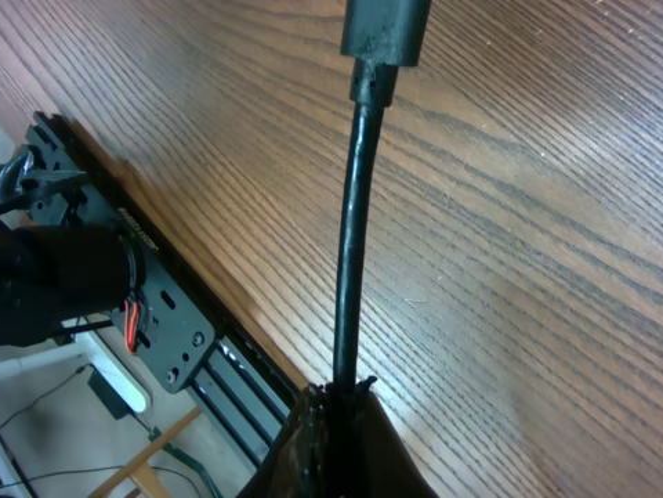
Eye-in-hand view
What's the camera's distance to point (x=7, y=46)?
41.5 centimetres
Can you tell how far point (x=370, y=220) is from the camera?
26.4 centimetres
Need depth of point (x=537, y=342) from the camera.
22.7 centimetres
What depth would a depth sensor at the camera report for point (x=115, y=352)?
169.5 centimetres
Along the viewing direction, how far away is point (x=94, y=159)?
36.8 centimetres
